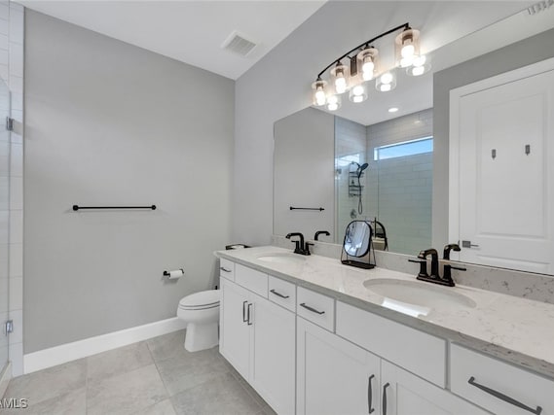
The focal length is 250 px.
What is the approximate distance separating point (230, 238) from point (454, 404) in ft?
7.62

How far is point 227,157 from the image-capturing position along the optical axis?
277 cm

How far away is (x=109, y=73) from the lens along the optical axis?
84.0 inches

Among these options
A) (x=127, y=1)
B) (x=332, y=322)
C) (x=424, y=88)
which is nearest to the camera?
(x=332, y=322)

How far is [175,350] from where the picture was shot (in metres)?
2.10

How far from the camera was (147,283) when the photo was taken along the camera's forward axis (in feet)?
7.49

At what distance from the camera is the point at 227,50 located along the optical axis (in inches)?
90.0

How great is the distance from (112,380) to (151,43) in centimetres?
269

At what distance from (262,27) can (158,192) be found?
167 centimetres

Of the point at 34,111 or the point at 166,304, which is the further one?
the point at 166,304

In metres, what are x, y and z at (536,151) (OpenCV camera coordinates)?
(0.95, -0.21, 0.96)

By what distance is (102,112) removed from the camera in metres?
2.09

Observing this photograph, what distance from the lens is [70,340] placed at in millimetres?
1953

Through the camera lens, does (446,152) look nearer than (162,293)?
Yes

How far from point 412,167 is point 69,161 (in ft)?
7.91

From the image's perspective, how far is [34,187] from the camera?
1.82 metres

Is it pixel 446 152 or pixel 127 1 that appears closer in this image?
pixel 446 152

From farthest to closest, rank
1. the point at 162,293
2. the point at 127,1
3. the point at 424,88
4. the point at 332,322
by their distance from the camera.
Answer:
the point at 162,293
the point at 127,1
the point at 424,88
the point at 332,322

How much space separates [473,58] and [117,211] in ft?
8.34

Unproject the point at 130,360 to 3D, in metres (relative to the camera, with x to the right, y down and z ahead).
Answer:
(-1.14, 1.19, 1.96)

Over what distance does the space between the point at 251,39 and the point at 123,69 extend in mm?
1153

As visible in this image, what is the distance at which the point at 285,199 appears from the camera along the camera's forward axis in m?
2.17

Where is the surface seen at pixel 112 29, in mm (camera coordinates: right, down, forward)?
(-1360, -1467, 2061)
